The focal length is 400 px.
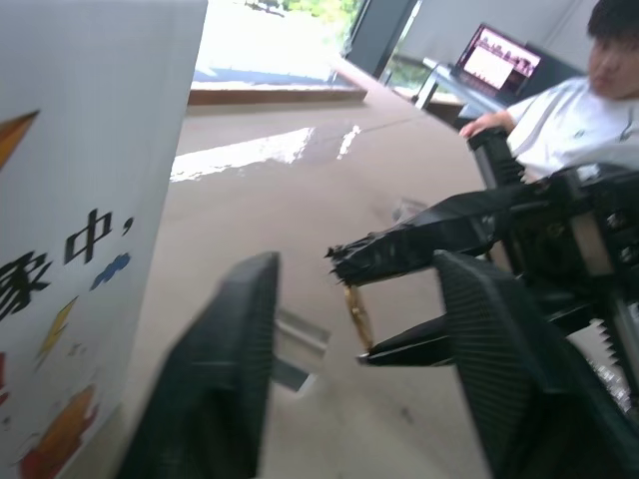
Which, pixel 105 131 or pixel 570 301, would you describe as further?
pixel 570 301

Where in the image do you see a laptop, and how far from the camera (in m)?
[503,60], 1.492 m

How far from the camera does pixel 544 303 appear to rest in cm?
13.3

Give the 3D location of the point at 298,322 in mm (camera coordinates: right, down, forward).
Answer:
(-13, 44, 211)

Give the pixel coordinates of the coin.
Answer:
(355, 315)

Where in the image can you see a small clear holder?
[295,343]

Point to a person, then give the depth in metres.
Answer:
(589,110), 0.986 metres

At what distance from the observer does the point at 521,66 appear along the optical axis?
58.29 inches

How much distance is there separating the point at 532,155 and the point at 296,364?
3.497 feet

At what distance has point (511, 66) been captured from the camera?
1.490 m

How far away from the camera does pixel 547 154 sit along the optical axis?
1.010 m

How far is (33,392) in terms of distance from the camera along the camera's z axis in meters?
0.073

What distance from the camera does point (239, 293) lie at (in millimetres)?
81

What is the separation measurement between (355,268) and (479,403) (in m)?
0.047

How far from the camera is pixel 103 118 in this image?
0.183 ft

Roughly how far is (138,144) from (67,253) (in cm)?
2.2

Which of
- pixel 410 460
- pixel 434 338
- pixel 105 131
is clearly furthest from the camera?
pixel 410 460

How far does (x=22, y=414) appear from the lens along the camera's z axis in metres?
0.072

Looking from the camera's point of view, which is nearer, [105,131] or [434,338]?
[105,131]

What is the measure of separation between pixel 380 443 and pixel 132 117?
0.170 meters

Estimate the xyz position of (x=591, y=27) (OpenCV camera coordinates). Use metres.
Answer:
(0.626, -0.494, 0.906)
